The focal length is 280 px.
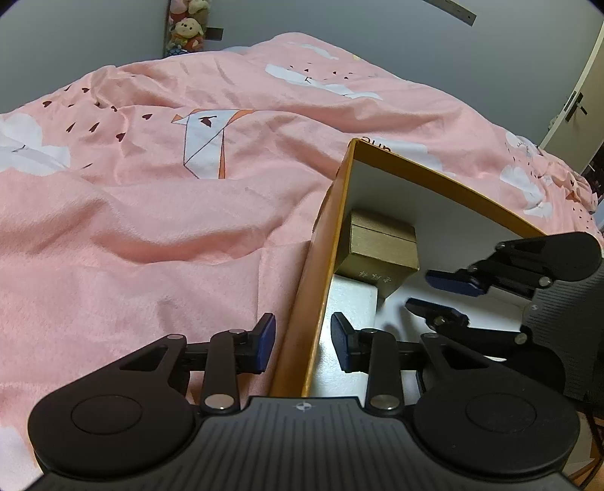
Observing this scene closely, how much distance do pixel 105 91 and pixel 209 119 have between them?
171mm

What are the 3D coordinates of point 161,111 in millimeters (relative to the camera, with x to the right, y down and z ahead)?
(-169, -167, 275)

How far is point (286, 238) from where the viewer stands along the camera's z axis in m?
0.25

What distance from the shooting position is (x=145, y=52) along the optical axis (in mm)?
1194

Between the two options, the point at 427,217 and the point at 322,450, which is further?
the point at 427,217

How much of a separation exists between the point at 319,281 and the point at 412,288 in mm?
169

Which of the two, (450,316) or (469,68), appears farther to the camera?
(469,68)

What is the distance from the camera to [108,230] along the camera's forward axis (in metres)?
0.16

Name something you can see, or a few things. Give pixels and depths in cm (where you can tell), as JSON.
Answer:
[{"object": "rumpled pink duvet", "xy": [150, 211], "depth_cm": 19.5}, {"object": "flat white box", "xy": [353, 298], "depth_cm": 21.7}, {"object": "handle", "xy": [577, 102]}, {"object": "small gold box", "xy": [381, 246], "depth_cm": 21.3}]

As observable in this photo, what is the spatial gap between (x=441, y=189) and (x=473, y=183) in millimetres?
230

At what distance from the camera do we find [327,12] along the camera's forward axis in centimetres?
124.5

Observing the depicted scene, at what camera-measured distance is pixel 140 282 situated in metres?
0.15

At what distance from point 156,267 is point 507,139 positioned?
111.7cm

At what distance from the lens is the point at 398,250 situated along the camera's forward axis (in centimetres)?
21.4

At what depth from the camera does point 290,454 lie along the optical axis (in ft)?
0.15

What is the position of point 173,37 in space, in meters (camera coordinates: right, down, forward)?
(-0.817, -1.353, 1.244)

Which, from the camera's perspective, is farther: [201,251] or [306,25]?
[306,25]

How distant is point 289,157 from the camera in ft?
1.00
